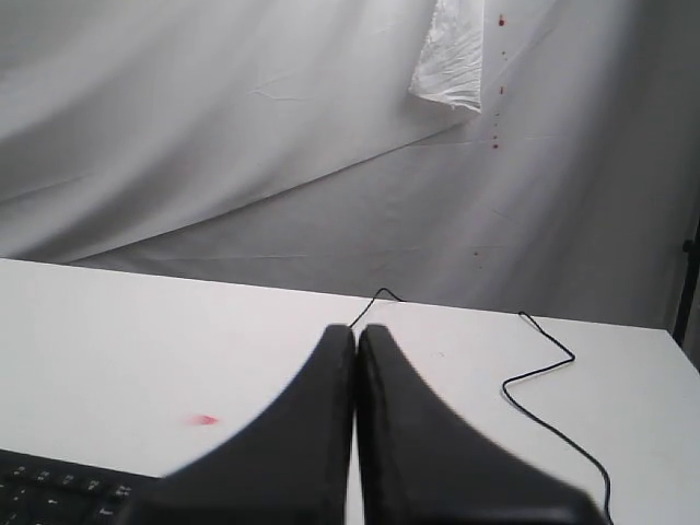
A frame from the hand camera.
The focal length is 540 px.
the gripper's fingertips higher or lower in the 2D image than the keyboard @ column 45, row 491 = higher
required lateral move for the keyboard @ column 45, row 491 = left
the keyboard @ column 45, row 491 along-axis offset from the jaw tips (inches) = 6.6
